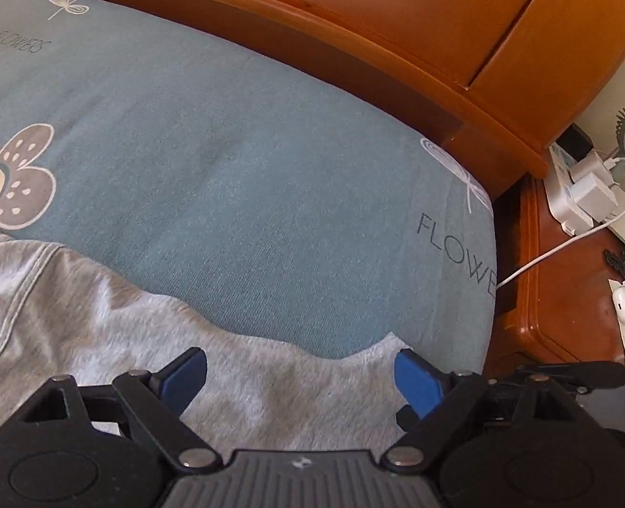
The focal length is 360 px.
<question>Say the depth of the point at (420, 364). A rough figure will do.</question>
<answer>0.11 m</answer>
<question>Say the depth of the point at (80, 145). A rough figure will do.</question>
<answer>0.24 m</answer>
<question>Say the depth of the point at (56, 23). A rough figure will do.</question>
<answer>0.31 m</answer>
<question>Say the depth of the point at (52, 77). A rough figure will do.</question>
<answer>0.26 m</answer>
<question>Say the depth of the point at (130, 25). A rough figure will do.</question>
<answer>0.33 m</answer>
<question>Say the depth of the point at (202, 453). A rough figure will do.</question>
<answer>0.06 m</answer>
